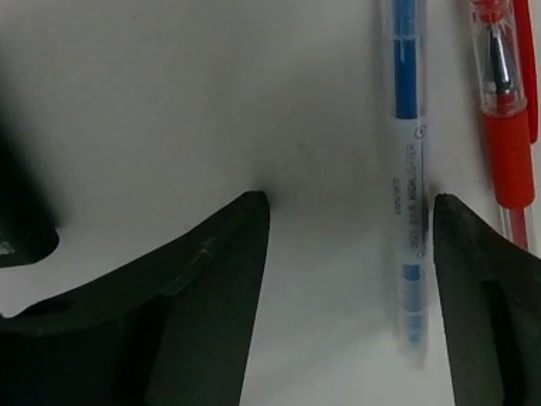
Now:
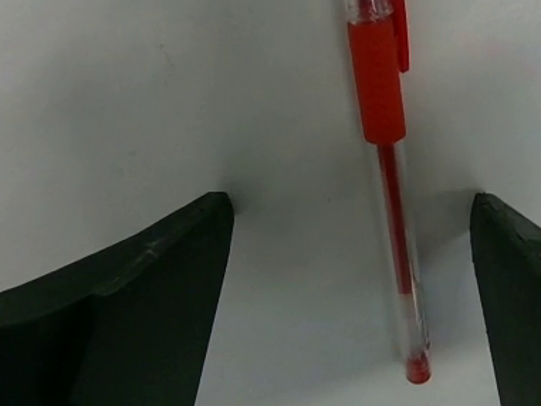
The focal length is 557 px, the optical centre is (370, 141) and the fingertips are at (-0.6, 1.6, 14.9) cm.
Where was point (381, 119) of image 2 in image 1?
[514, 190]
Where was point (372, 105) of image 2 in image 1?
[507, 180]
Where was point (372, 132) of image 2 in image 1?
[505, 199]
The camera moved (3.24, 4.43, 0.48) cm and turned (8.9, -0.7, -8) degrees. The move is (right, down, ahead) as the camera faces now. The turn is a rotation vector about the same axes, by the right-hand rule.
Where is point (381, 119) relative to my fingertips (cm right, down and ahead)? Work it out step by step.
In image 1: (514, 190)
Lens distortion: small
Corrected for the turn = (514, 190) rotated by (-8.9, 0.7, 8) degrees = (511, 300)
Disparity in y = 300 - 119 = 181 px
Pixels from centre = 300 - 141 = 159 px
Depth = (focal length × move down - pixels from centre × move ahead) / disparity = (557 × 4.43 - 159 × 0.48) / 181 = (2467.51 - 76.32) / 181 = 2391.19 / 181 = 13.2 cm
Right of the camera = (x - centre x) × depth / focal length = (381 - 370) × 13.2 / 557 = 0.3 cm
Down from the camera = (y - centre y) × depth / focal length = (119 - 141) × 13.2 / 557 = -0.5 cm
Offset = (right, down, depth) - fingertips = (0.3, -0.5, 13.2) - (-0.6, 1.6, 14.9) = (0.9, -2.1, -1.7) cm
Would the fingertips close on that exact spot? no
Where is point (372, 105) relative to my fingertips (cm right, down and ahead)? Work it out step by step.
In image 1: (507, 180)
Lens distortion: small
Corrected for the turn = (507, 180) rotated by (-8.9, 0.7, 8) degrees = (505, 289)
Disparity in y = 289 - 105 = 184 px
Pixels from centre = 289 - 141 = 148 px
Depth = (focal length × move down - pixels from centre × move ahead) / disparity = (557 × 4.43 - 148 × 0.48) / 184 = (2467.51 - 71.04) / 184 = 2396.47 / 184 = 13.0 cm
Right of the camera = (x - centre x) × depth / focal length = (372 - 370) × 13.0 / 557 = 0.0 cm
Down from the camera = (y - centre y) × depth / focal length = (105 - 141) × 13.0 / 557 = -0.8 cm
Offset = (right, down, depth) - fingertips = (0.0, -0.8, 13.0) - (-0.6, 1.6, 14.9) = (0.6, -2.4, -1.9) cm
Would the fingertips close on that exact spot? no
